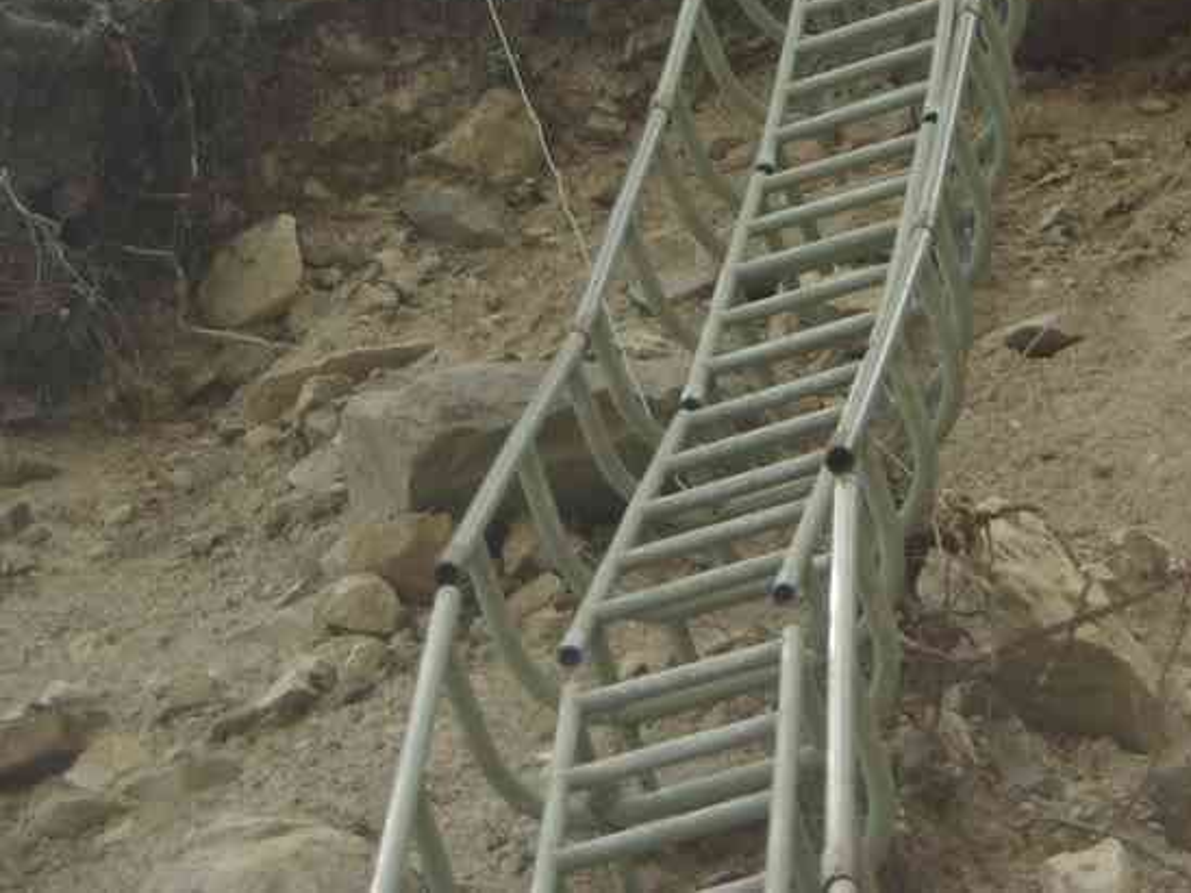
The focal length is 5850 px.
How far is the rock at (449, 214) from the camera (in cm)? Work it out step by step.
Edges: (401, 202), (509, 229)
Physical size: about 26.6 cm
Size in the image = sqrt((509 - 401)^2 + (229 - 202)^2) = 111 px
Depth = focal length * physical size / size in the image = 5850 * 26.6 / 111 = 1401.9 cm
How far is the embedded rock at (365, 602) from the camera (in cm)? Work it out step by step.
Edges: (313, 607), (405, 607)
Physical size: about 18.1 cm
Size in the image = 405 - 313 = 92 px
Depth = focal length * physical size / size in the image = 5850 * 18.1 / 92 = 1150.9 cm
